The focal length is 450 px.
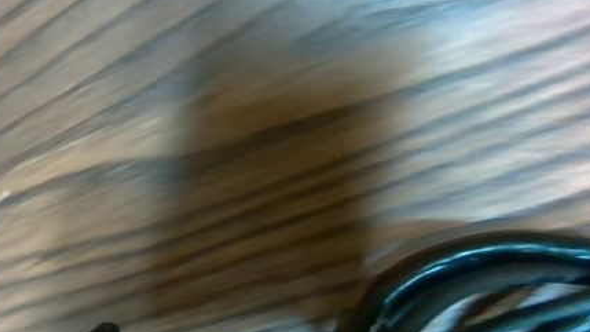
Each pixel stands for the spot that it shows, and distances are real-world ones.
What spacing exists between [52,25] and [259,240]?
0.195ft

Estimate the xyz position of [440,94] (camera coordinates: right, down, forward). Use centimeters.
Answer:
(2.7, -1.3, 8.7)

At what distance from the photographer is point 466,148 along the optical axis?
0.293ft

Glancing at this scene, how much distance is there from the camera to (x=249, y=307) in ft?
0.318

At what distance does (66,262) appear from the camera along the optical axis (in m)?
0.095

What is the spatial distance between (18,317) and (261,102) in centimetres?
7.7

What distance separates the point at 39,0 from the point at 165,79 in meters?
0.029

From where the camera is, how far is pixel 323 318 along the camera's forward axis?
97 mm

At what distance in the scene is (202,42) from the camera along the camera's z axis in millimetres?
85

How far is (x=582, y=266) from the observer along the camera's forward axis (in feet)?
0.300

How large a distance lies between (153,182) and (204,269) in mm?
22

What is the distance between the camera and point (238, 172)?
90 millimetres

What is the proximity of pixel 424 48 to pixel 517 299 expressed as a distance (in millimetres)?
55

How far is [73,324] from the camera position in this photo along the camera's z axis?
0.322 feet

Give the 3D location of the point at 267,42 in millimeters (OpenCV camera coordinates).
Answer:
(-5, -23, 85)

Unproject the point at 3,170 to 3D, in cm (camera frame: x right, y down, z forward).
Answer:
(-6.3, 0.1, 9.0)

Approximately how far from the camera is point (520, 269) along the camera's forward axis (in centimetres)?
9.2
